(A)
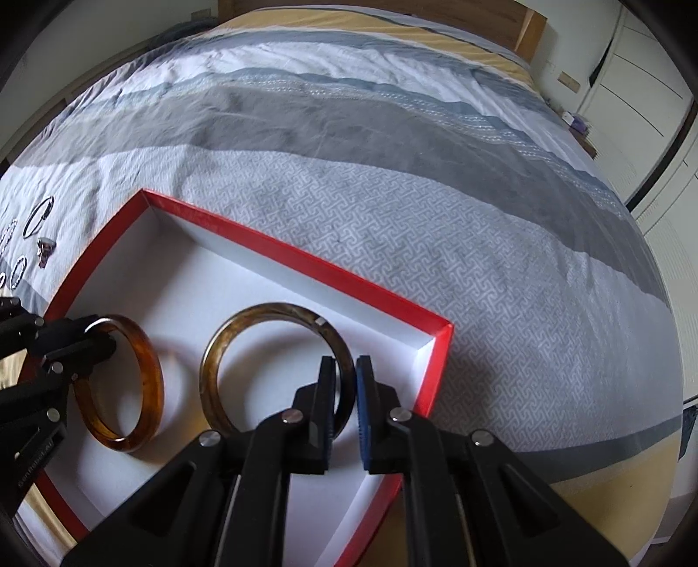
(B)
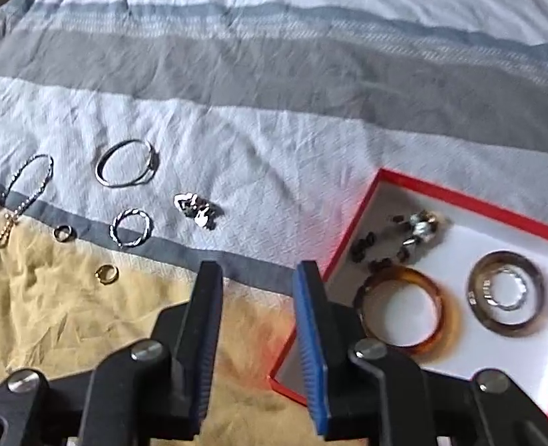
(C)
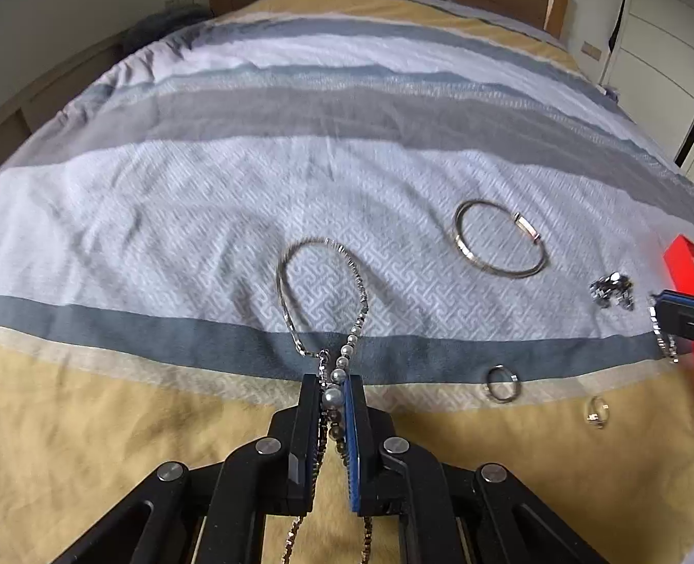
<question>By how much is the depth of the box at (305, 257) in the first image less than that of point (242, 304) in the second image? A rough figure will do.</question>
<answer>20 centimetres</answer>
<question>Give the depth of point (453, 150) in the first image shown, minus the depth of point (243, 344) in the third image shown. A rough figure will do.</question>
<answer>9 centimetres</answer>
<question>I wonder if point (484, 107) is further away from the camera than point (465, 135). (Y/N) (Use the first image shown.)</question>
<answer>Y</answer>
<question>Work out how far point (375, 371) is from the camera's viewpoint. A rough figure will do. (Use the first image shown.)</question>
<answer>About 13 centimetres</answer>
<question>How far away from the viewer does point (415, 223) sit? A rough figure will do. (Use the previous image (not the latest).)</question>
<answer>About 34 centimetres</answer>
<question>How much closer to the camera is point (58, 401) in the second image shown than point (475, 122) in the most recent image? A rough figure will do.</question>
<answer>23 centimetres</answer>
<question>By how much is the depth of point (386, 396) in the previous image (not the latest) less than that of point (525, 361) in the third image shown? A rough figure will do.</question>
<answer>8 centimetres</answer>
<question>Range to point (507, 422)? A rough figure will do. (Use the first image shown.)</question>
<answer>About 11 centimetres</answer>
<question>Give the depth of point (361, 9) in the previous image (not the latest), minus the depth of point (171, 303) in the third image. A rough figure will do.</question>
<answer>42 centimetres</answer>
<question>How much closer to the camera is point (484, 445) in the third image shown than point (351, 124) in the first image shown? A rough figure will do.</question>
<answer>11 centimetres</answer>
